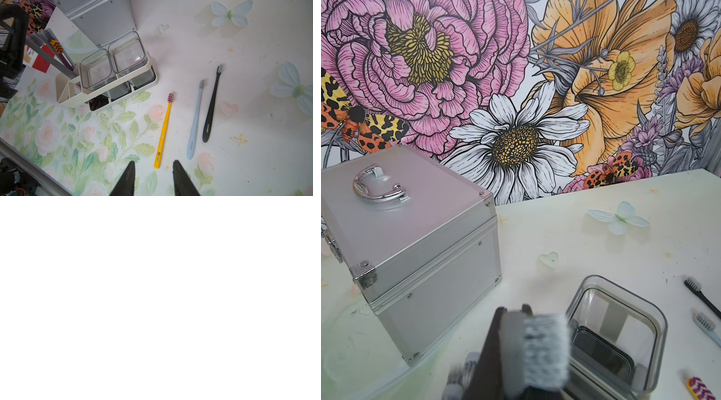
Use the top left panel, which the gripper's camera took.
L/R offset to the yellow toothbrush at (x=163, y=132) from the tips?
Right: 24 mm

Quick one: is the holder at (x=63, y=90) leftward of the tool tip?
Yep

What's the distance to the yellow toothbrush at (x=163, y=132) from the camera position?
~281 mm

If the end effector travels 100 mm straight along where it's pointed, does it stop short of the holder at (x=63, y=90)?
Yep

